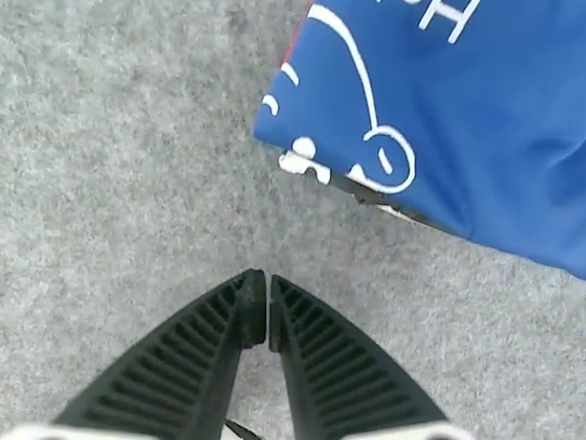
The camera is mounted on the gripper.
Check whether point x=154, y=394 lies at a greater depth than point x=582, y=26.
No.
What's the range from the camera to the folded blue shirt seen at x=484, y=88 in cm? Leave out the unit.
19.1
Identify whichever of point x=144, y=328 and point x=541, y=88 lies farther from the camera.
point x=144, y=328
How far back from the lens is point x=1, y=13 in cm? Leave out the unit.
22.3
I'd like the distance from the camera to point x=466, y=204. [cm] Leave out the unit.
19.8
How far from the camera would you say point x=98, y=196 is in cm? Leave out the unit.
24.6
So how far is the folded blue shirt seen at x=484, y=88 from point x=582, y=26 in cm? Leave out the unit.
4.2
